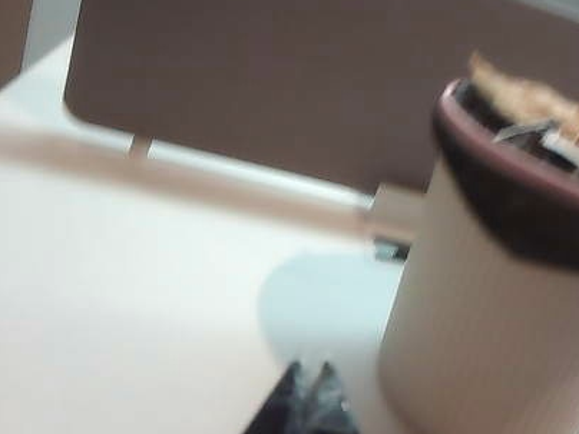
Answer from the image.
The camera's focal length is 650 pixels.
From the hand's current position, the trash can at (538,275) is to the right.
The depth of the trash can at (538,275) is eighteen inches.
